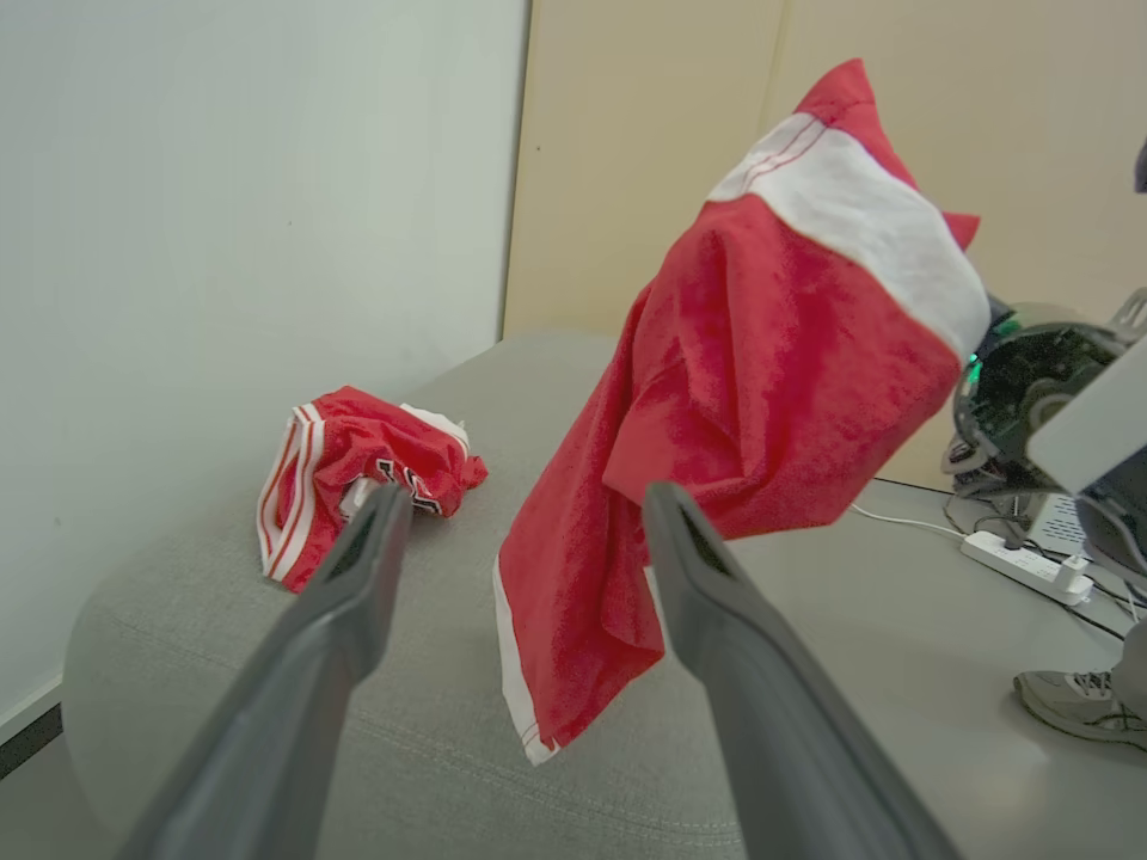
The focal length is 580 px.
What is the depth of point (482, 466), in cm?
55.4
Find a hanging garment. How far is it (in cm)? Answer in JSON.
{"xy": [761, 356], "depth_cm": 16.9}
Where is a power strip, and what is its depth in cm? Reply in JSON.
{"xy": [1026, 563], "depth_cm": 108.5}
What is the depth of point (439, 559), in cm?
45.7
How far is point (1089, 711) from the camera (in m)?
0.751
